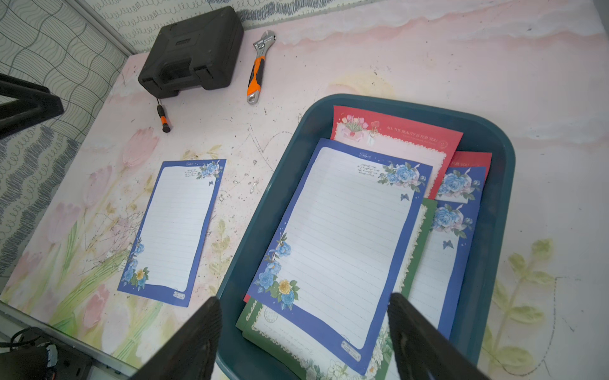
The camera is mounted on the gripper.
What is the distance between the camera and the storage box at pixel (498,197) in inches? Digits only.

8.4

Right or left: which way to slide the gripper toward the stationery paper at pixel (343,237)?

right

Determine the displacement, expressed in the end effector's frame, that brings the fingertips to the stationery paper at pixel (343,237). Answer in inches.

right by 2.2, down by 4.1, forward by 6.8

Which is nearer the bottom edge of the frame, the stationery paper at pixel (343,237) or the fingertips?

the fingertips

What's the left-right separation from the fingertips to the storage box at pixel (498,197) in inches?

right by 7.7

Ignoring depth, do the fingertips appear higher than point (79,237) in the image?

no

